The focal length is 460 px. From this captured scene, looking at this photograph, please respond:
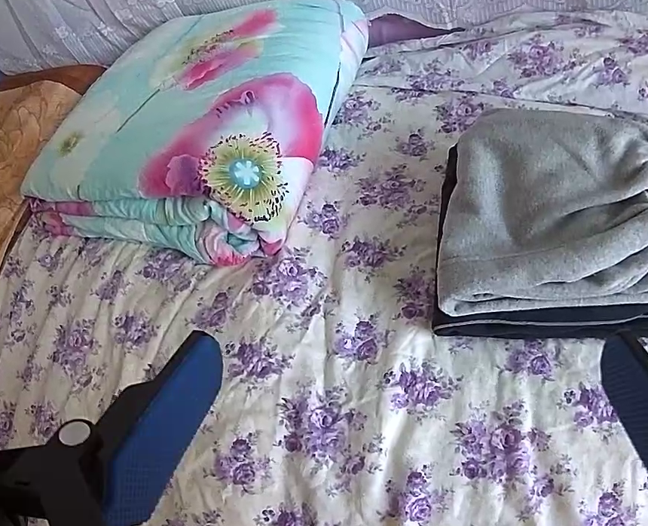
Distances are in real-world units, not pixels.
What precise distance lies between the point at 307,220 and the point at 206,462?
281mm

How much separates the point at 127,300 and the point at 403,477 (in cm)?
34.5

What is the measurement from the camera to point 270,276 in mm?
481

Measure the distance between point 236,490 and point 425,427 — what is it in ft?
0.548

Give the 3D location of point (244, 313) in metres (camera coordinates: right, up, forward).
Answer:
(-0.081, -0.051, 0.460)

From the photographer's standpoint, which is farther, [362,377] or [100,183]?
[100,183]

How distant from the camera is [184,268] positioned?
1.638 ft

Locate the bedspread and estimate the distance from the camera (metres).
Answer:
(400, 504), 0.319 metres

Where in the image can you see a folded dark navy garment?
(554, 321)

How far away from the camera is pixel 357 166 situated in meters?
0.547

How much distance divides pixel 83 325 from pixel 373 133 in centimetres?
42.1

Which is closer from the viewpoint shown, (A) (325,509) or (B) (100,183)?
(A) (325,509)

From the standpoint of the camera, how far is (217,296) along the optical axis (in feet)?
1.555

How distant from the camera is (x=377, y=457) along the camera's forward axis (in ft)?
1.144

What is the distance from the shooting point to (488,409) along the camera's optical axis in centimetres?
34.6

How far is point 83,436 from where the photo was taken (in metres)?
0.075

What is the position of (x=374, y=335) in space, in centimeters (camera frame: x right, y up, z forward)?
(4.4, -6.7, 41.8)

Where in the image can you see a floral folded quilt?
(196, 134)

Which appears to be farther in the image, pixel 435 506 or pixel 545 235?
pixel 435 506

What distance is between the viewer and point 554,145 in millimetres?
218
